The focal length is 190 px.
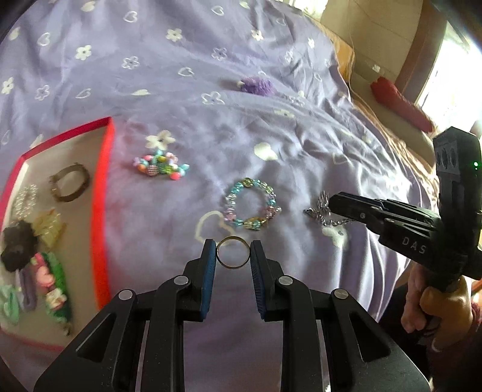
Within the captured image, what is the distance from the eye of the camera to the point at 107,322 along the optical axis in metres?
0.047

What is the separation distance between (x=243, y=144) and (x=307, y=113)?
238 mm

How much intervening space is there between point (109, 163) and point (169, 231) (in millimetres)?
127

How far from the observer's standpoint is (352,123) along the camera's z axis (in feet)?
1.696

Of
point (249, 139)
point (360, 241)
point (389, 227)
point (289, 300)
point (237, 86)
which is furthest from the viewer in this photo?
point (237, 86)

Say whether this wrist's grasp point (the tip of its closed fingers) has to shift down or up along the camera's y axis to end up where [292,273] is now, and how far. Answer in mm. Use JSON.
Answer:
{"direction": "down", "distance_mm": 31}

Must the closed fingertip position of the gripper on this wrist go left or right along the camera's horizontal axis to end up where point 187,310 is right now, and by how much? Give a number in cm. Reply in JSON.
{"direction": "left", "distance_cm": 1.8}

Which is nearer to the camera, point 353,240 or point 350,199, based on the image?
point 350,199

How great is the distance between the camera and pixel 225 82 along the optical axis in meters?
0.379

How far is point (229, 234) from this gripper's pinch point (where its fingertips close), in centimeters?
4.1

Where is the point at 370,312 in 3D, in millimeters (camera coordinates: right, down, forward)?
(162, 134, 142)

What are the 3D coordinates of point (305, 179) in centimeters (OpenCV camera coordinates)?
(9.6, -2.6, 23.4)

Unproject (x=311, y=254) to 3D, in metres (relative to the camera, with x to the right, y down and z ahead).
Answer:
(0.078, 0.055, 0.166)

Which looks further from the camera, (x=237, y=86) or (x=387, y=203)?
(x=237, y=86)

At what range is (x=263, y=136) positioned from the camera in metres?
0.274

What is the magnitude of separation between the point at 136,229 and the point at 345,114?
2.397 feet

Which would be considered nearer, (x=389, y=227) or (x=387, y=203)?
(x=389, y=227)

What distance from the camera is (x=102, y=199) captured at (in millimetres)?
156

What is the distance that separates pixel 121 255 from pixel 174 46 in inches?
19.59

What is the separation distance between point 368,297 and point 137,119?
15.49 inches

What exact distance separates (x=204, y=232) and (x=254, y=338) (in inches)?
4.08

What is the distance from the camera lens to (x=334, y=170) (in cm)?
25.7

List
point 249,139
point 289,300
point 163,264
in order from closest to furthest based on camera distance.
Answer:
point 289,300
point 163,264
point 249,139

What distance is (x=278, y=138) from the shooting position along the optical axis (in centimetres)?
28.0

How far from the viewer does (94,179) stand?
17.6 cm

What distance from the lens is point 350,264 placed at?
0.523 ft

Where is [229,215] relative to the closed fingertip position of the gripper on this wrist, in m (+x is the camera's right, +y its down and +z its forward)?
(-0.003, -0.018, 0.053)
